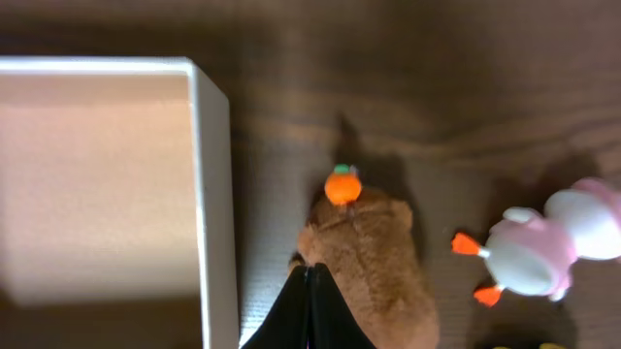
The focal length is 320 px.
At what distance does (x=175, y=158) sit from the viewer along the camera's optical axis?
0.222m

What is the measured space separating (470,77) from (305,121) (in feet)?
0.433

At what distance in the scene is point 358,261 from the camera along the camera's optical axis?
0.169m

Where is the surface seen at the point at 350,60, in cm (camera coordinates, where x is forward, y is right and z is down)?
(23.0, 3.2, -8.2)

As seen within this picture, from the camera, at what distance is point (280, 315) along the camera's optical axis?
0.067 m

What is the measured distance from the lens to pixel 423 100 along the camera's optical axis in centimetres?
23.8

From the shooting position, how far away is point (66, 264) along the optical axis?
0.723 ft

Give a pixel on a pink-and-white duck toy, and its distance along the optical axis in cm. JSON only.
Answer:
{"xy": [543, 246], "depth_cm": 21.2}

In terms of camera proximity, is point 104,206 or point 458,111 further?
point 458,111

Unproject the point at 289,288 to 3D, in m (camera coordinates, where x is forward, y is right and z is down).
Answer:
(0.079, -0.004, 0.029)

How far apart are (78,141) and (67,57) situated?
0.184ft

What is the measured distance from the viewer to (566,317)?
0.871ft

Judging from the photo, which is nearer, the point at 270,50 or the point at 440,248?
the point at 270,50

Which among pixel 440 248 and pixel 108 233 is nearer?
pixel 108 233

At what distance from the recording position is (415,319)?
0.531 ft

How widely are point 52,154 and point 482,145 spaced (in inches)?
12.32

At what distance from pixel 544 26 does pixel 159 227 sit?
1.081 feet

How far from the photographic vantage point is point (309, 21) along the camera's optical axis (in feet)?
0.736
